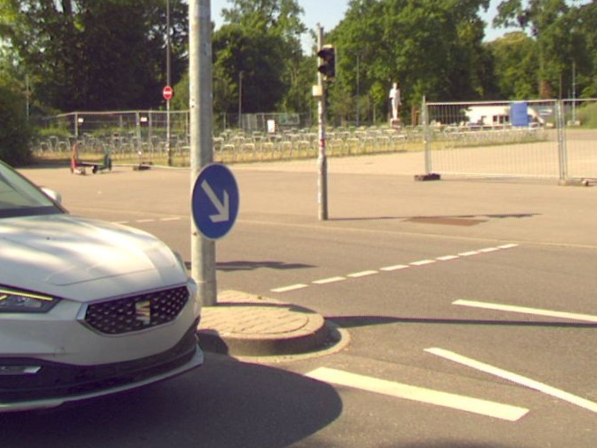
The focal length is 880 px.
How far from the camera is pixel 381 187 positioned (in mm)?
22552

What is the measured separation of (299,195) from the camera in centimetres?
2089

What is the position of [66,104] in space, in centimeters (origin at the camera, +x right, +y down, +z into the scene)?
(-1583, -782, 5803)

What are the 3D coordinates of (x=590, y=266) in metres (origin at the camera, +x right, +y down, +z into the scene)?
(3.29, 0.43, 11.02)

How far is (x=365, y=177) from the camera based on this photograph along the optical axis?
25536 millimetres

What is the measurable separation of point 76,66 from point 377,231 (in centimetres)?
5036

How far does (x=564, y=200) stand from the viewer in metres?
19.1

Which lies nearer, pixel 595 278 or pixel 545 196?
pixel 595 278

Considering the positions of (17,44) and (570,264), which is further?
(17,44)

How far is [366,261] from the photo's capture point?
10.7 m

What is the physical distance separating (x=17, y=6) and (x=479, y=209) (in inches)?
1790

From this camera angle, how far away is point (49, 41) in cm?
6073

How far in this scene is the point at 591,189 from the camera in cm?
2080

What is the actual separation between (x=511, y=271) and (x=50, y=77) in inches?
2132

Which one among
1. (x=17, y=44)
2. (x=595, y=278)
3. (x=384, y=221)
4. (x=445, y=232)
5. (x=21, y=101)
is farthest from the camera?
(x=17, y=44)

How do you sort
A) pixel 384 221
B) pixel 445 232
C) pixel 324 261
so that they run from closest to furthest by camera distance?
1. pixel 324 261
2. pixel 445 232
3. pixel 384 221

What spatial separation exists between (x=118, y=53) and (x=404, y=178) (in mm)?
37930

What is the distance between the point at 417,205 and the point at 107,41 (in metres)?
43.9

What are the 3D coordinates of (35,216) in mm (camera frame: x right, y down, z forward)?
(-1579, -27, 5132)

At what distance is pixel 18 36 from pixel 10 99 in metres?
30.4

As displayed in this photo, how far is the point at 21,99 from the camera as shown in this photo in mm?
32099

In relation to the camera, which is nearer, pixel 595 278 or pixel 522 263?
pixel 595 278

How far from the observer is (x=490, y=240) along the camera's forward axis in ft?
45.7
